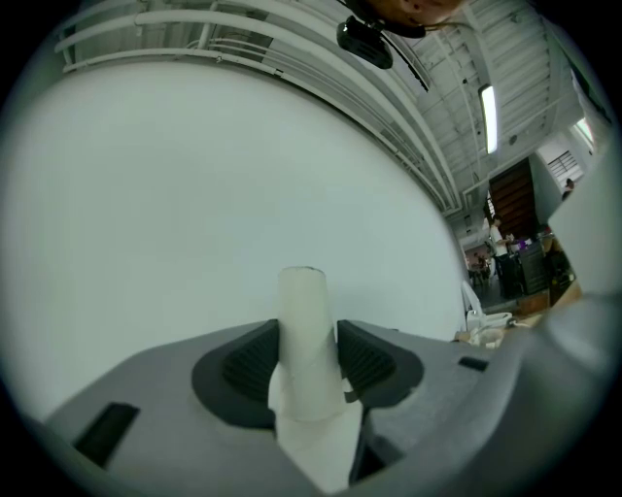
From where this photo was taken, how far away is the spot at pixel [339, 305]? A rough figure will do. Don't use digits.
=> Thirty-one centimetres
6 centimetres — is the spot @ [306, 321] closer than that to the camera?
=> No
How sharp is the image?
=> Somewhat soft and blurry
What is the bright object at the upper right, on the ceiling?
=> It is a long ceiling light.
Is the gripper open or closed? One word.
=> Closed
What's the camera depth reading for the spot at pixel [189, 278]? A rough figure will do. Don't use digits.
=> Eighteen centimetres
